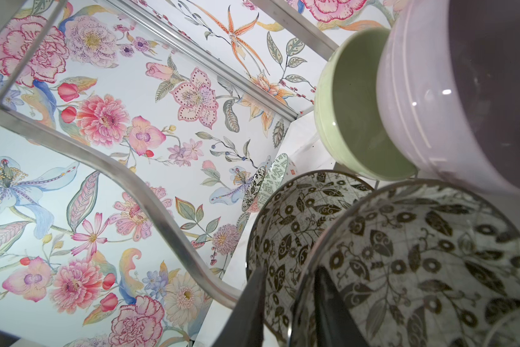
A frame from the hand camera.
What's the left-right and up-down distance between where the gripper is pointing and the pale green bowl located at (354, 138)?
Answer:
Right by 5.0 cm, up by 3.2 cm.
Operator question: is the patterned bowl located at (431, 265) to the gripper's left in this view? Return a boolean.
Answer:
False
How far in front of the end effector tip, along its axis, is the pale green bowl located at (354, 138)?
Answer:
About 7.7 cm.
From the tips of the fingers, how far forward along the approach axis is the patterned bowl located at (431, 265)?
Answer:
About 1.8 cm.
